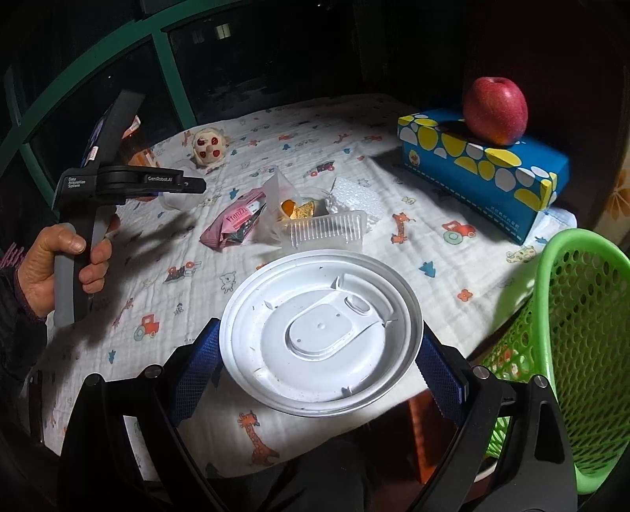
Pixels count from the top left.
> what depth is the spot at pixel (205,359) at
1. 0.050 metres
2. 0.015 metres
3. 0.089 metres
4. 0.028 metres
3. 0.089 metres
> Report the depth value at the spot at pixel (338,89).
1. 0.323 metres
2. 0.670 metres
2. 0.670 metres
> What distance separates the spot at pixel (268,171) from the camera?
1. 0.710 metres
2. 0.406 metres
3. 0.232 metres
4. 1.243 metres
2. 0.406 metres
> i need the depth for the spot at pixel (258,65)
1. 0.115 metres
2. 0.249 metres
3. 0.536 metres
4. 1.156 metres
3. 0.536 metres
> From the viewpoint of this shot, is the spot at pixel (253,70) under 0.3 metres away?
1. Yes
2. No
2. No
> Give me the depth of the spot at pixel (196,357).
1. 0.119 metres
2. 0.056 metres
3. 0.082 metres
4. 0.175 metres
3. 0.082 metres
> Less than 0.09 metres from the camera: is that where the spot at pixel (112,210) is?
1. No
2. Yes
1. No
> In three-dimensional space, how far apart are the spot at pixel (253,70) and the spot at pixel (112,210)?
1. 1.371 metres
2. 0.631 metres
2. 0.631 metres
